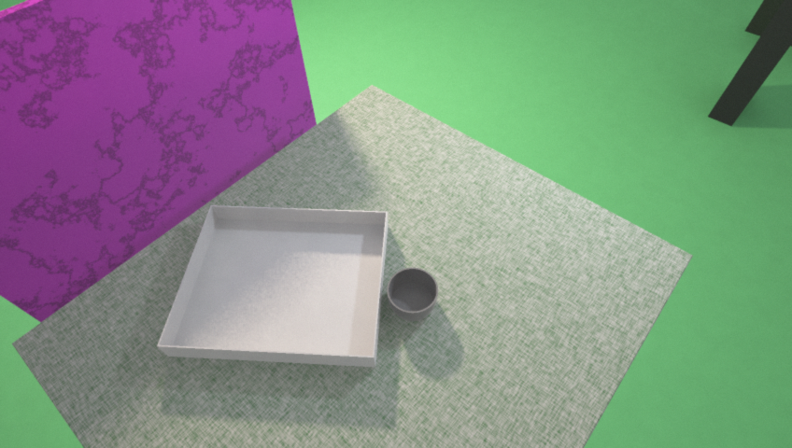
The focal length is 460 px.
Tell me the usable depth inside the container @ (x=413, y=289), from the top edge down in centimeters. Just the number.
3.7

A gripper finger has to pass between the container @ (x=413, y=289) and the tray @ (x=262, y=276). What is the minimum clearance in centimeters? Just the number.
1.0

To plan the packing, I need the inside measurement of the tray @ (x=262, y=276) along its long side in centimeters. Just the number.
30.9

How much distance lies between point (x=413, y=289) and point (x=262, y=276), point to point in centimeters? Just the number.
25.2

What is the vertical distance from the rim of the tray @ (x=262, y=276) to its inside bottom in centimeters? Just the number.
3.6

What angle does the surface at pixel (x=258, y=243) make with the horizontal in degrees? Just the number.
0

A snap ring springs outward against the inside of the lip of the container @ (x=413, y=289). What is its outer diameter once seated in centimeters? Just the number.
7.4

